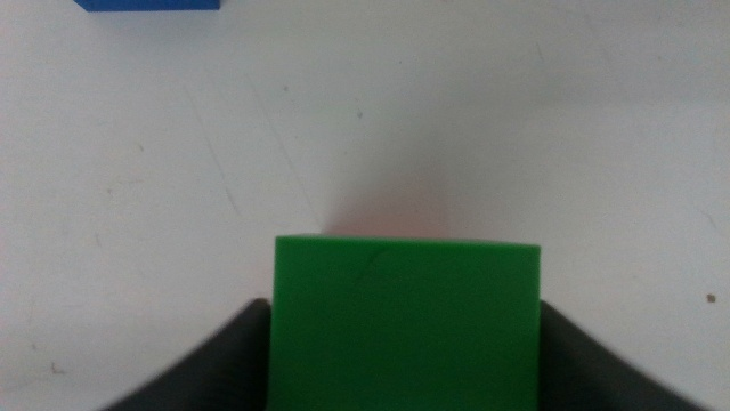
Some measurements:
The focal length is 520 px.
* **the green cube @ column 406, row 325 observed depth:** 10.0 cm
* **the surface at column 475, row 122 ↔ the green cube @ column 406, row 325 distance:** 11.3 cm
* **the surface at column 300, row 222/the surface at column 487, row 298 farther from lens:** the surface at column 300, row 222
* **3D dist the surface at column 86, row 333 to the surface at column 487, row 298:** 15.2 cm
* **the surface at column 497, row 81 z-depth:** 19.4 cm
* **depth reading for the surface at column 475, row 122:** 19.4 cm
